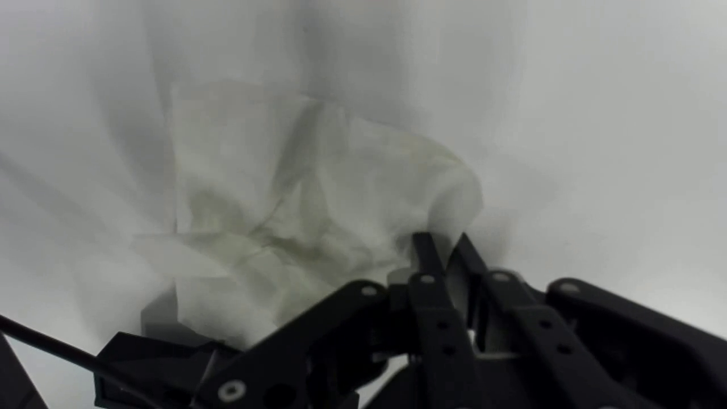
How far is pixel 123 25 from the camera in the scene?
0.156 m

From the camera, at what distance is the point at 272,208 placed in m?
0.171

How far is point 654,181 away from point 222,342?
7.78 inches

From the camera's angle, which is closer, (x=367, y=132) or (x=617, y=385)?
(x=617, y=385)

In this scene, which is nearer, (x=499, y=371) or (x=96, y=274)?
(x=499, y=371)

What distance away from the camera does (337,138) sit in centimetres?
15.7

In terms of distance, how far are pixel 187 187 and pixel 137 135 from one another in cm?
3.2

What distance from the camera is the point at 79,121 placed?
0.178m

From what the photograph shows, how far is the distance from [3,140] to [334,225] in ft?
0.514

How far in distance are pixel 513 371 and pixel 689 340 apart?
4.5cm

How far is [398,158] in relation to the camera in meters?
0.155

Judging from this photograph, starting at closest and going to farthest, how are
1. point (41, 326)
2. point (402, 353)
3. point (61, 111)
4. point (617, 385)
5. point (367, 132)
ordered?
point (617, 385)
point (402, 353)
point (367, 132)
point (61, 111)
point (41, 326)

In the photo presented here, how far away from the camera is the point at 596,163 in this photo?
0.152m

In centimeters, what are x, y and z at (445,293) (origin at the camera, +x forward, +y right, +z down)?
(12.0, 2.3, 2.5)

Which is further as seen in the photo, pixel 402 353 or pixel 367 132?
pixel 367 132

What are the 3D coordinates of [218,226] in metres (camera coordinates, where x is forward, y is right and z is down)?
(0.179, -0.063, 0.008)

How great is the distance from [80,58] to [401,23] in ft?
0.417

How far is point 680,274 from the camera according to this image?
168mm

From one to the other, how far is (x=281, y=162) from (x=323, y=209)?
25 millimetres

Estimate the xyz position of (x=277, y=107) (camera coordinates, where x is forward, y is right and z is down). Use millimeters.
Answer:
(156, -33, -37)

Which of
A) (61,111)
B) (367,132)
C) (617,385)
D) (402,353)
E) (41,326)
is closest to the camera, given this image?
(617,385)

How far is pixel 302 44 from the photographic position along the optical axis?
14.9 cm

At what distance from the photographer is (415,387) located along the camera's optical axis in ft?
0.285
